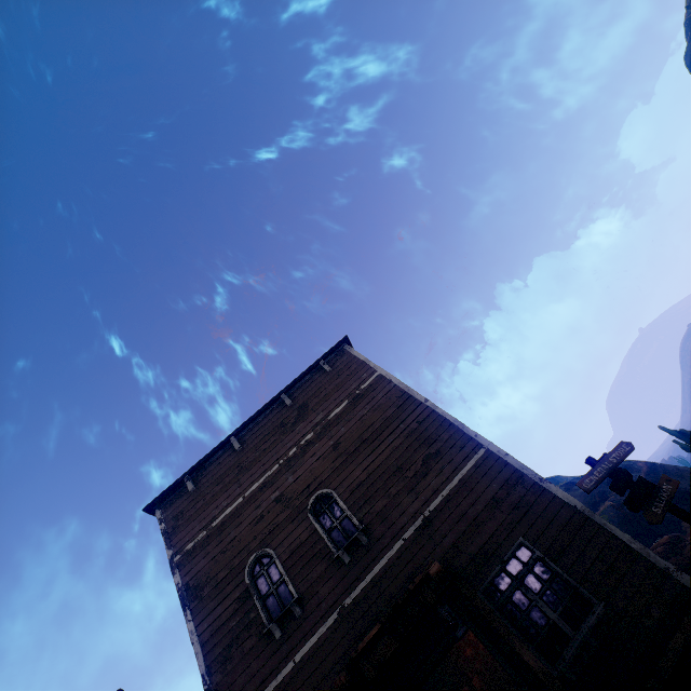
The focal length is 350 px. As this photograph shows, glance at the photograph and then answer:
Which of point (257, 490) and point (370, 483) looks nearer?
point (370, 483)

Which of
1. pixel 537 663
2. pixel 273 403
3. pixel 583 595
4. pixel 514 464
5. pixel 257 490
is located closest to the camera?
pixel 537 663

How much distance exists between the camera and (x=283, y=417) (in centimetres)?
1141

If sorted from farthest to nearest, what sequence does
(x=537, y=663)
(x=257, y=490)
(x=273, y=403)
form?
(x=273, y=403), (x=257, y=490), (x=537, y=663)

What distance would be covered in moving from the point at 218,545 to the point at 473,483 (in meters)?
6.79

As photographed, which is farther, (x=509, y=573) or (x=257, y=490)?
(x=257, y=490)

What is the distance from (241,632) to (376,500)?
4.06 metres

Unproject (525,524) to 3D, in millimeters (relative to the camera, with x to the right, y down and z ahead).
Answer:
(3717, 3695, 7145)

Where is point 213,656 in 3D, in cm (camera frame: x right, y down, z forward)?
(-287, 675, 748)

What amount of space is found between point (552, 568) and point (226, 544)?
758cm

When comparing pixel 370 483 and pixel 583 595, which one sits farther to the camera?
pixel 370 483

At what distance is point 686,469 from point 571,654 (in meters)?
28.5

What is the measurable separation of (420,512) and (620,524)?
2056 cm

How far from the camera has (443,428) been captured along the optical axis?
920 cm

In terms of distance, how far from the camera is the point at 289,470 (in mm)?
9977

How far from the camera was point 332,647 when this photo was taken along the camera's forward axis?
688cm

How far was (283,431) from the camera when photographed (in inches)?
433

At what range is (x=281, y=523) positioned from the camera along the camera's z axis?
29.5 feet

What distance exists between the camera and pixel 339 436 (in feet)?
33.3

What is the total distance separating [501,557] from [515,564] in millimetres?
312

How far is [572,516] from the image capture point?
6961mm

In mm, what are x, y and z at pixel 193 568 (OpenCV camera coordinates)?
(-3952, 5808, 9000)

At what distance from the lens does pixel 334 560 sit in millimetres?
7949
